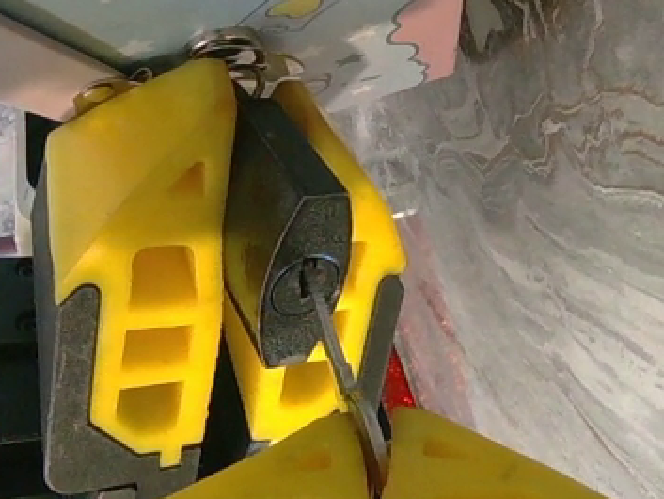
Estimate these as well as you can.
The surface at (663, 322): more than 10 cm from the lens or not?
=> yes
How far is the surface at (663, 322) located from the surface at (597, 145) (cm)?
=> About 3.5 cm.
How far is the surface at (486, 287) from the surface at (128, 64) (cm)?
=> About 16.7 cm.
how far away is the surface at (612, 366) from the camera in this shot
In cm, please.
=> I'd say 16.8 cm.
depth from camera for the surface at (597, 145)
In cm, please.
=> Somewhere near 13.7 cm.
Depth reading at the surface at (94, 319) (cm)?
=> Roughly 11.0 cm from the viewpoint.
